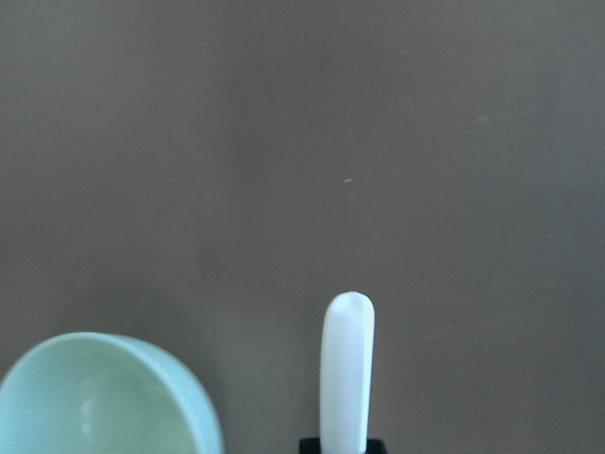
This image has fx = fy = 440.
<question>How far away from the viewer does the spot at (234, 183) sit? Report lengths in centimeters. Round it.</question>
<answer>27 centimeters from the camera.</answer>
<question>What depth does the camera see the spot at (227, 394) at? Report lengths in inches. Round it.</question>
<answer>Around 10 inches.</answer>
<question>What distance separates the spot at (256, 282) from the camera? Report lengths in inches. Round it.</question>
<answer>Close to 10 inches.</answer>
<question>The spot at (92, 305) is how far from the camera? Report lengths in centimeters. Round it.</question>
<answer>The camera is 29 centimeters from the spot at (92, 305).</answer>
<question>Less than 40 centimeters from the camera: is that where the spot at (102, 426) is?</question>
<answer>yes</answer>
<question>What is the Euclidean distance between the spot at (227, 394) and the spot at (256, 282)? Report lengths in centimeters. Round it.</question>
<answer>~7 centimeters</answer>
